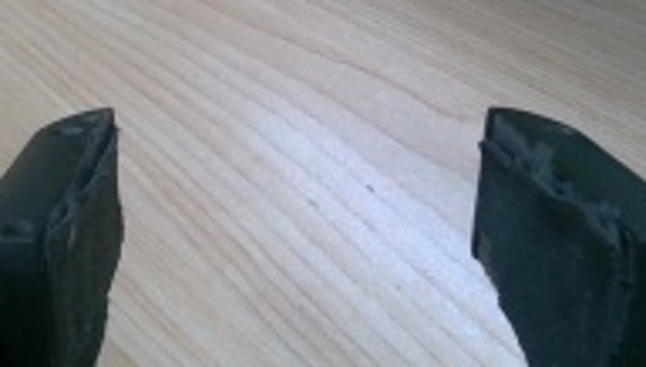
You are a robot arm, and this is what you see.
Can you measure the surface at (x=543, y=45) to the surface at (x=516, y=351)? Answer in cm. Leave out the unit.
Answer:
9.4
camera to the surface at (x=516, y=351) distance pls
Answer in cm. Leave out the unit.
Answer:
18.7
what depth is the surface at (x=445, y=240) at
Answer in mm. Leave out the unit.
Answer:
205
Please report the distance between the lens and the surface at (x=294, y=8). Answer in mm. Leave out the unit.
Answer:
259
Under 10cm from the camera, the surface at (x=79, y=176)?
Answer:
Yep
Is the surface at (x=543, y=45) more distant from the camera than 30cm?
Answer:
Nope
